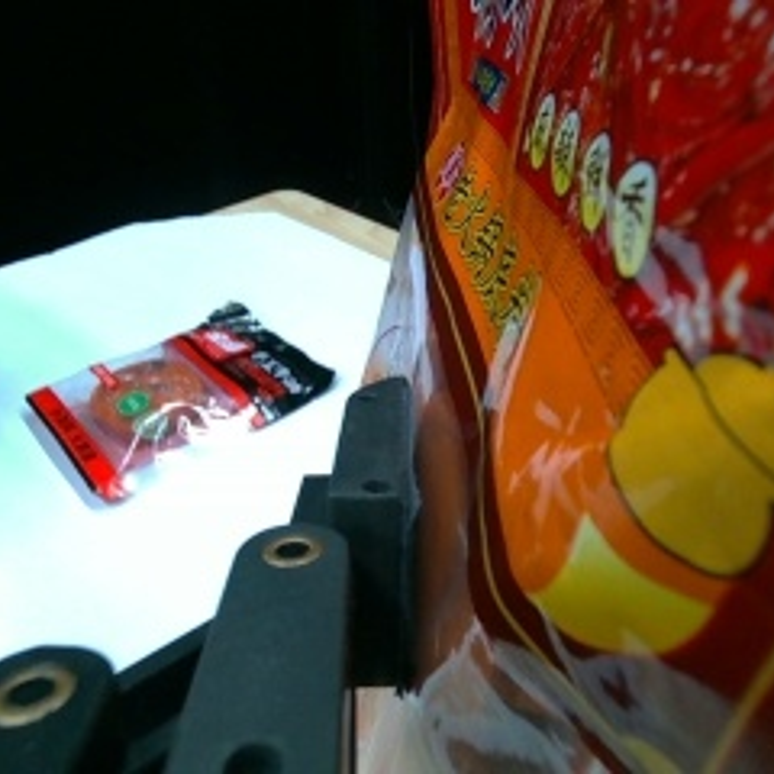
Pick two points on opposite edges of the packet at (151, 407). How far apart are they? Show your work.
Real size ≈ 14.5 cm
Endpoints: (67, 451), (282, 341)
Size in pixels = √((282 - 67)² + (451 - 341)²) = 242 px
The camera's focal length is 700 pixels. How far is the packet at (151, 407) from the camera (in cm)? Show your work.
Depth = focal length · real size / size in pixels = 700 · 14.5 / 242 = 41.9 cm
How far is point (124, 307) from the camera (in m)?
0.51
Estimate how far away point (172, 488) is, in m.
0.36
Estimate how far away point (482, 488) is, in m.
0.08
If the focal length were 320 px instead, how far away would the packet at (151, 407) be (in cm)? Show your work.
Depth = focal length · real size / size in pixels = 320 · 14.5 / 242 = 19.2 cm
